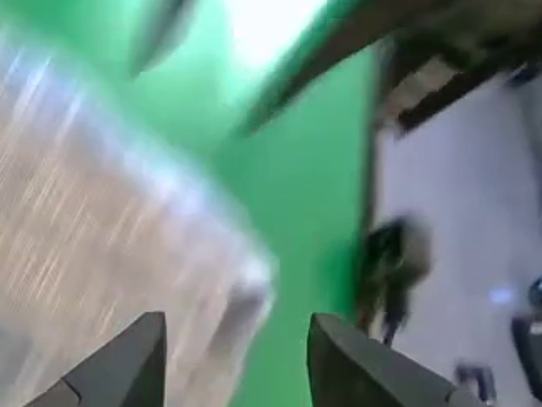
So is the surface at <202, 109> further from the camera than 540mm, would you say? (Y/N) -> N
Next: the surface at <94, 242> or the surface at <57, 5>, which is closer to the camera? -> the surface at <94, 242>
Which is closest to the camera between the surface at <187, 351> and the surface at <466, 246>? -> the surface at <187, 351>
the depth at the surface at <281, 392>? -> approximately 355mm
What's the spatial distance between the surface at <94, 242> and the surface at <281, 392>? -> approximately 157mm
